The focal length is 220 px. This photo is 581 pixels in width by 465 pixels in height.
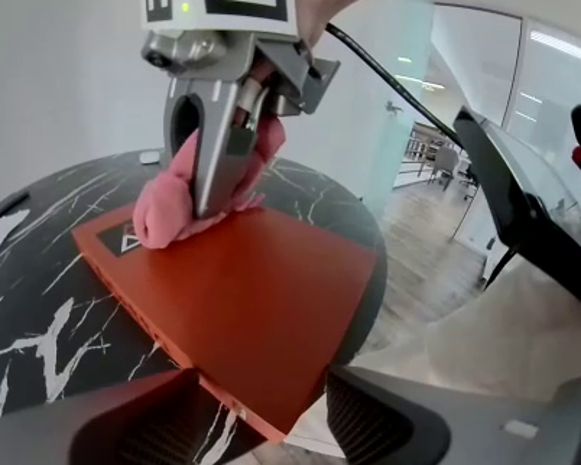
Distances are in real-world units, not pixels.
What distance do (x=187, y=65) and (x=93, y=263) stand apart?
0.17 m

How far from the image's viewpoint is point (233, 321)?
0.11 metres

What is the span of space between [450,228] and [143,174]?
2969mm

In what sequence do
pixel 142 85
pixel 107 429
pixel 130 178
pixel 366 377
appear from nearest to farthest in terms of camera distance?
pixel 107 429, pixel 366 377, pixel 130 178, pixel 142 85

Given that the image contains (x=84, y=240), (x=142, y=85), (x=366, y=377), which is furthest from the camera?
(x=142, y=85)

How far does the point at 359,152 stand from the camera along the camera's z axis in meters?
1.60

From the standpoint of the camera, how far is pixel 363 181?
1.80 m

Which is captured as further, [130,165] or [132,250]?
[130,165]

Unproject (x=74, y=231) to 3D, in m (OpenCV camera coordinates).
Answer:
(-0.206, -0.008, 0.153)

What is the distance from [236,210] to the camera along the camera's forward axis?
0.719 feet

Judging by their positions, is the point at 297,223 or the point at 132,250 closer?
the point at 132,250

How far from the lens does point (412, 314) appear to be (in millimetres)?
1183

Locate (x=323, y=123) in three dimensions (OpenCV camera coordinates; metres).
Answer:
(0.203, -0.658, 1.279)

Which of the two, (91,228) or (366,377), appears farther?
(91,228)

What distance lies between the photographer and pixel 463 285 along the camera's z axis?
151.7cm

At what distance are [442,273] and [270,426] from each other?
197.9cm

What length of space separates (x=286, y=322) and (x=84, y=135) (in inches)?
37.11

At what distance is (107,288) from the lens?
0.475ft

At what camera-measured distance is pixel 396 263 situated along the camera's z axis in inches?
62.46

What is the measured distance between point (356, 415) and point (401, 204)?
9.734ft

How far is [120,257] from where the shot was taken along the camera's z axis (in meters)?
0.14

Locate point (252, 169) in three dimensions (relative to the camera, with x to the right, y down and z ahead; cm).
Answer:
(-3.4, -5.7, 19.4)

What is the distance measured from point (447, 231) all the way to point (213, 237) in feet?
9.25
